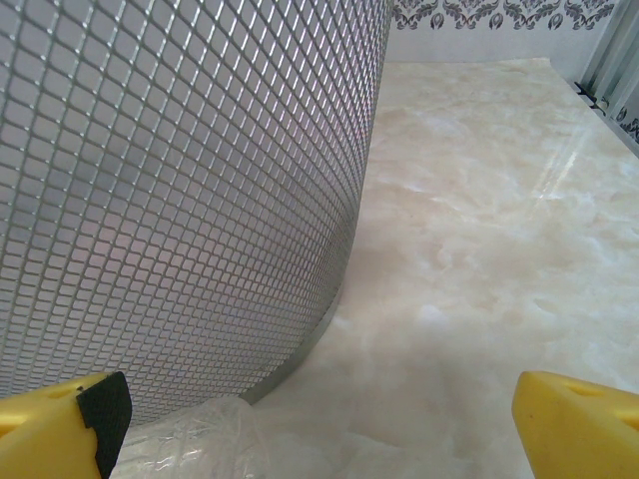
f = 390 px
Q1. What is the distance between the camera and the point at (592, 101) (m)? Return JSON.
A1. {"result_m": 0.41}

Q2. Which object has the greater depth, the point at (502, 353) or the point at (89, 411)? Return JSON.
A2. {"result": "point at (502, 353)"}

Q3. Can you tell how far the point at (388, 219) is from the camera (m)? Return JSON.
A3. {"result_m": 0.26}

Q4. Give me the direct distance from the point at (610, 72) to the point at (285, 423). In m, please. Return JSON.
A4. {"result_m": 0.47}

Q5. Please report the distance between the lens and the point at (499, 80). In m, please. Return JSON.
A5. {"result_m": 0.40}

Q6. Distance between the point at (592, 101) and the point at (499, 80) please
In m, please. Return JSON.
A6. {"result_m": 0.11}

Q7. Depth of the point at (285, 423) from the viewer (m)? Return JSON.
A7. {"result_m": 0.17}

